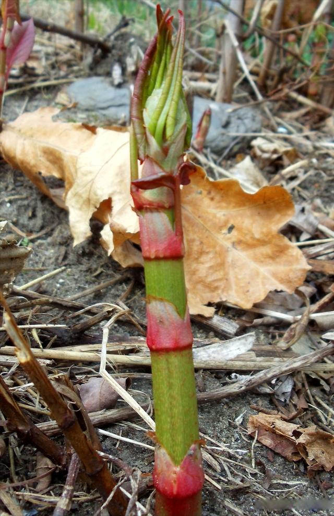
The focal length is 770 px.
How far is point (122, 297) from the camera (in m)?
0.422
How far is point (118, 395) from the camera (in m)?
0.337
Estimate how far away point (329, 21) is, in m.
0.713
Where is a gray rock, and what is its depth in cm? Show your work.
Pixel: (226, 125)
Edge pixels: (192, 112), (252, 137)
Apparent size = √((252 − 192)² + (137 − 112)²) = 65 px
True size ≈ 5.5 cm
Depth = focal length × true size ÷ apparent size = 770 × 5.5 ÷ 65 = 65.2 cm
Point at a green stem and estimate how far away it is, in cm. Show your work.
Pixel: (175, 401)
Edge pixels: (170, 351), (179, 464)
Apparent size = √((179 − 170)² + (464 − 351)²) = 113 px
True size ≈ 3.9 cm
Depth = focal length × true size ÷ apparent size = 770 × 3.9 ÷ 113 = 26.6 cm
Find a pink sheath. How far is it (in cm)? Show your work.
Pixel: (179, 474)
Edge pixels: (153, 479), (202, 467)
Apparent size = √((202 − 153)² + (479 − 467)²) = 50 px
True size ≈ 1.7 cm
Depth = focal length × true size ÷ apparent size = 770 × 1.7 ÷ 50 = 26.2 cm
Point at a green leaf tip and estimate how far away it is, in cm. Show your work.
Pixel: (160, 93)
Edge pixels: (156, 154), (168, 9)
Apparent size = √((168 − 156)² + (154 − 9)²) = 145 px
True size ≈ 4.9 cm
Depth = focal length × true size ÷ apparent size = 770 × 4.9 ÷ 145 = 26.0 cm
